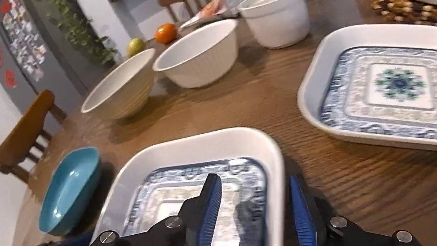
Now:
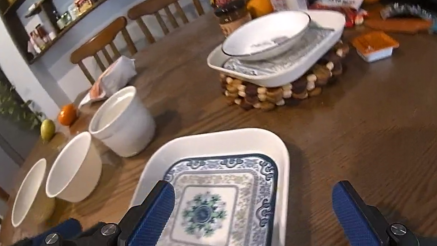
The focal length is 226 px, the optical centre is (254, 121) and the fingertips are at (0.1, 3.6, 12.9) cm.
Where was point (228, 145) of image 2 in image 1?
[408, 38]
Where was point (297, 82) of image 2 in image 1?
out of view
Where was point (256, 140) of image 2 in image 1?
out of view
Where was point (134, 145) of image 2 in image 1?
[292, 33]
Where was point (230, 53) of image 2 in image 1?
out of view
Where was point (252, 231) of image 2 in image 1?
out of view
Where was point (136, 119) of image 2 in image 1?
[299, 8]
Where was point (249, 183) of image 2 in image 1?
[436, 65]
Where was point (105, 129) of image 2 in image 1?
[263, 6]
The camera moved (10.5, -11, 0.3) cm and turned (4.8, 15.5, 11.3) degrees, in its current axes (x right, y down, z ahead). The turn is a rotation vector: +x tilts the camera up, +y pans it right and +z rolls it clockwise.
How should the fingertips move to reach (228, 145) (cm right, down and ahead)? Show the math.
In image 1: (408, 38)
Lens distortion: too large to triangulate
Depth ≈ 20.6 cm
Right of the camera = (x − centre x) × depth ÷ focal length = (228 − 254) × 20.6 ÷ 226 = -2.4 cm
Down from the camera = (y − centre y) × depth ÷ focal length = (145 − 121) × 20.6 ÷ 226 = 2.2 cm
Offset = (right, down, depth) − fingertips = (-2.4, 2.2, 20.6) − (0.1, 3.6, 12.9) = (-2.5, -1.4, 7.7) cm
Would closing now pinch that exact spot? no
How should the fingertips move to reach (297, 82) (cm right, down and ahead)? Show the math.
In image 1: out of view, so can't triangulate
Depth ≈ 21.2 cm
Right of the camera = (x − centre x) × depth ÷ focal length = (297 − 254) × 21.2 ÷ 226 = 4.0 cm
Down from the camera = (y − centre y) × depth ÷ focal length = (82 − 121) × 21.2 ÷ 226 = -3.7 cm
Offset = (right, down, depth) − fingertips = (4.0, -3.7, 21.2) − (0.1, 3.6, 12.9) = (3.9, -7.3, 8.3) cm
Would closing now pinch that exact spot? no
